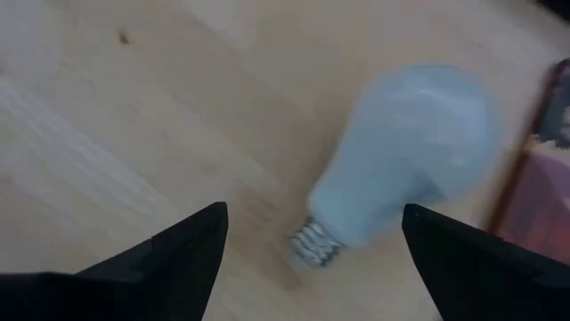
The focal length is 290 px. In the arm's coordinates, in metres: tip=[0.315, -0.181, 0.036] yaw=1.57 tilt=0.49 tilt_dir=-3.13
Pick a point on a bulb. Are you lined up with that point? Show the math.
Bulb: pixel (359, 195)
Spot straight below the gripper: (311, 210)
Gap right in the image ≈ 0.019 m
Gap up in the image ≈ 0.006 m
Image right, in the arm's axes = (cos(yaw), sin(yaw)) = (cos(1.57), sin(1.57)) = (0.001, 1.000)
Image up, in the arm's axes = (-sin(yaw), cos(yaw)) = (-1.000, 0.001)
Move = gap right · image right + gap up · image up = 0.019 · (0.001, 1.000) + 0.006 · (-1.000, 0.001) = (-0.006, 0.019) m
Goal = tip + move = (0.315, -0.181) + (-0.006, 0.019) = (0.309, -0.162) m
Distance to move = √((-0.006)² + 0.019²) = 0.01992 m
Lined up (within 0.02 m)? 0.01992 < 0.02, so yes
